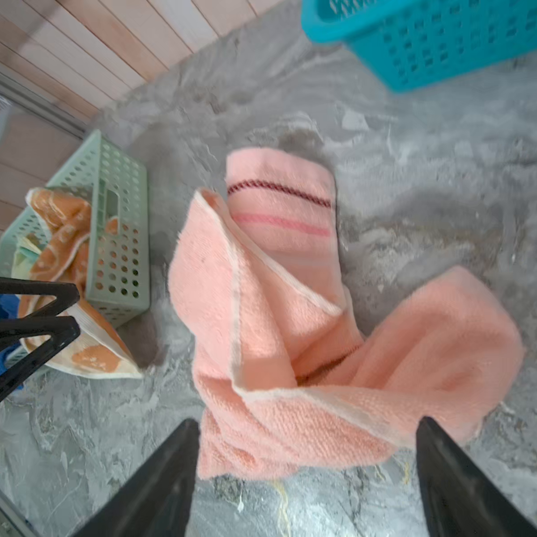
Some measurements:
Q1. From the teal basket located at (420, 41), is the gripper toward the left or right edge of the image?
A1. Left.

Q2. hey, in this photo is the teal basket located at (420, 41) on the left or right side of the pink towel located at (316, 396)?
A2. Right.

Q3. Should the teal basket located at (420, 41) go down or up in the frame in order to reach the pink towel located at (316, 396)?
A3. Down.

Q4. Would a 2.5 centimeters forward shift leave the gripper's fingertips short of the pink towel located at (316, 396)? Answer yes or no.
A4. Yes.

